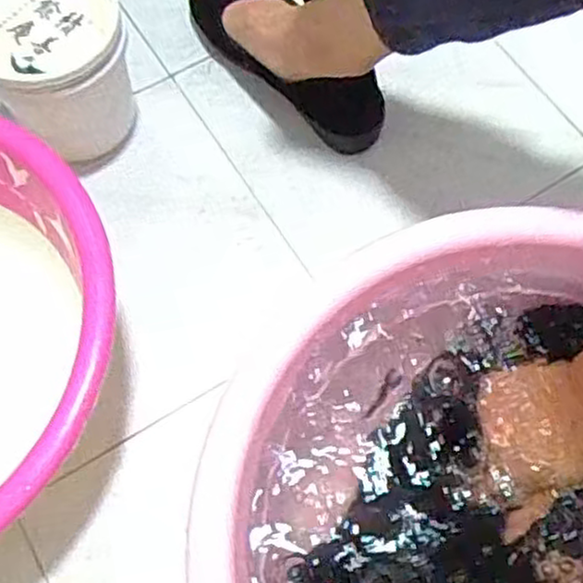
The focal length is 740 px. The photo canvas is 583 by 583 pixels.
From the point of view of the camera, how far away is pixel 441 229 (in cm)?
50.6

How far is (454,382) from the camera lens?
48.9cm

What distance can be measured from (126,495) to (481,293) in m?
0.312

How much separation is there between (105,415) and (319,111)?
1.047ft

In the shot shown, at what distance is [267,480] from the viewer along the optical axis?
1.511ft

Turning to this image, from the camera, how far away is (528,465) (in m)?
0.463

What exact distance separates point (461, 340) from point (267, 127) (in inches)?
12.34

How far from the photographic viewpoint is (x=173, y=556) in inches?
22.16

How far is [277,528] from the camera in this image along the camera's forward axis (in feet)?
1.469

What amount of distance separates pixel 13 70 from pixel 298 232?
0.266 m

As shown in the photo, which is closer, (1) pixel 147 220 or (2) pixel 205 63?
(1) pixel 147 220

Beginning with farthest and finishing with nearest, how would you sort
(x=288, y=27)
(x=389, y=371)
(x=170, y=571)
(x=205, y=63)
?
(x=205, y=63)
(x=288, y=27)
(x=170, y=571)
(x=389, y=371)

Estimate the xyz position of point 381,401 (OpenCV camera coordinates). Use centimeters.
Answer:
(6.0, 7.3, 48.5)

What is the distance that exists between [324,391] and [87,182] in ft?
1.066

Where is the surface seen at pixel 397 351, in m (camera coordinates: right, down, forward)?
(0.073, 0.041, 0.501)

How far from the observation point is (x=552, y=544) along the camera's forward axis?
443 millimetres

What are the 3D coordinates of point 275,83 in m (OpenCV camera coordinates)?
(-0.014, -0.188, 0.671)

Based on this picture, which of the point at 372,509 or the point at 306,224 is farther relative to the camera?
the point at 306,224

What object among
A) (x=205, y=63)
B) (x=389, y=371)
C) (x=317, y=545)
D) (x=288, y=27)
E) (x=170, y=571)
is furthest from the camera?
(x=205, y=63)

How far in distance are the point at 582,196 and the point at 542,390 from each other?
0.274m

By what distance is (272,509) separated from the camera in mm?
453

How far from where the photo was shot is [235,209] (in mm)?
672
